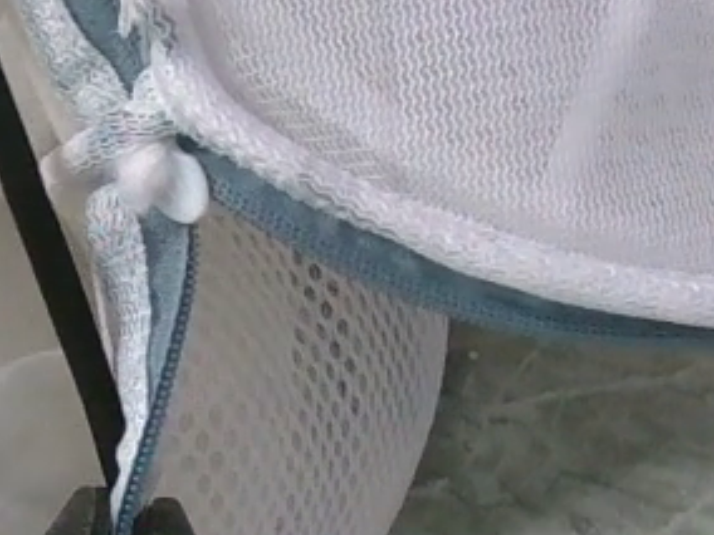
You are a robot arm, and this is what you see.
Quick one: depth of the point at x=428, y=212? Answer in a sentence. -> From where the picture was taken, the point at x=428, y=212 is about 4.7 inches away.
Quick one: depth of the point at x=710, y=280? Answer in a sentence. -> From where the picture was taken, the point at x=710, y=280 is about 5.0 inches away.
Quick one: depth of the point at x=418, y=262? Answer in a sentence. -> From where the picture was taken, the point at x=418, y=262 is about 4.8 inches away.
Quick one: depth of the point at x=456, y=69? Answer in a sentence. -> From where the picture was taken, the point at x=456, y=69 is about 4.8 inches away.
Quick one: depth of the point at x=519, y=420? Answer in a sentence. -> From where the picture was taken, the point at x=519, y=420 is about 8.9 inches away.
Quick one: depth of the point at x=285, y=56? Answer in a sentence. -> From where the picture was taken, the point at x=285, y=56 is about 4.7 inches away.
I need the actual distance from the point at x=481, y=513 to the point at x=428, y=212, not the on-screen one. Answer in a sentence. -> The direct distance between the point at x=481, y=513 and the point at x=428, y=212 works out to 5.0 inches.
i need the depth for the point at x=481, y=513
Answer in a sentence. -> The camera is separated from the point at x=481, y=513 by 9.1 inches.
